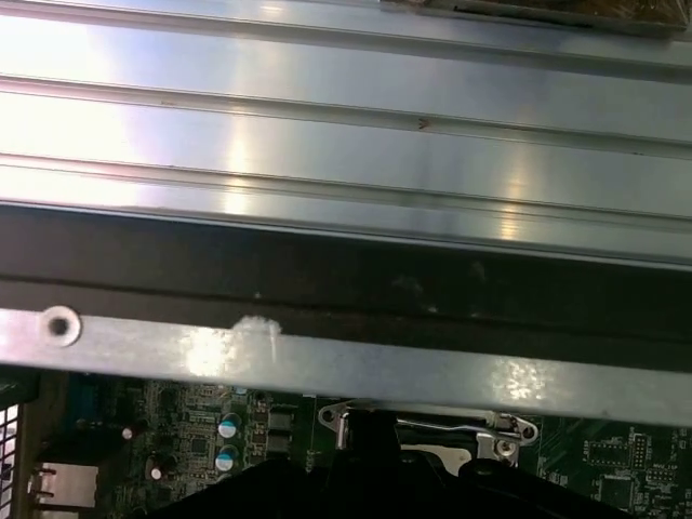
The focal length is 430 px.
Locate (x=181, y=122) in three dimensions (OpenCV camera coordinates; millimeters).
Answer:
(-84, -73, 221)

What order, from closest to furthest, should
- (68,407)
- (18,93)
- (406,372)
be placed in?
(406,372) < (68,407) < (18,93)

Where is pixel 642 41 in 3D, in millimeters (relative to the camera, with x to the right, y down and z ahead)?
(159, -118, 225)

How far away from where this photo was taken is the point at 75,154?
0.718 feet

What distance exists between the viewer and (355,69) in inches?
8.79

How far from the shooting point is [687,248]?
0.747 ft

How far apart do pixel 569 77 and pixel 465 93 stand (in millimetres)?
56

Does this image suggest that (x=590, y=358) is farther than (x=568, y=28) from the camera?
No

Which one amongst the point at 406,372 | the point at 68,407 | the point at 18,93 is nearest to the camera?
the point at 406,372

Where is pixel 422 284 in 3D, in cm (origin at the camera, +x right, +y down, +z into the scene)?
(0.9, 0.2, 5.1)

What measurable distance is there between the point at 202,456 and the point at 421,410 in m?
0.104

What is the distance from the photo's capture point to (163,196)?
0.222 metres

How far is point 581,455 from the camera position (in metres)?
0.201

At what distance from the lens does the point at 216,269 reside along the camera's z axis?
0.051 m

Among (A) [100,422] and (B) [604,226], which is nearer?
(A) [100,422]

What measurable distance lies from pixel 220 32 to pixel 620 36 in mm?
211

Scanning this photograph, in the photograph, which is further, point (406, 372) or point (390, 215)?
point (390, 215)

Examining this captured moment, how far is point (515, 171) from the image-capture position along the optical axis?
8.94 inches

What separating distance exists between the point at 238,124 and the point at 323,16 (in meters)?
0.072

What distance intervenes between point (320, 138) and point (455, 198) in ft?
0.255

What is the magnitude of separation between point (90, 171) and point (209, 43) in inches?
3.55

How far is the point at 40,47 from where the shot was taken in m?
0.217

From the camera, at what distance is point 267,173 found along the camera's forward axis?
0.224m
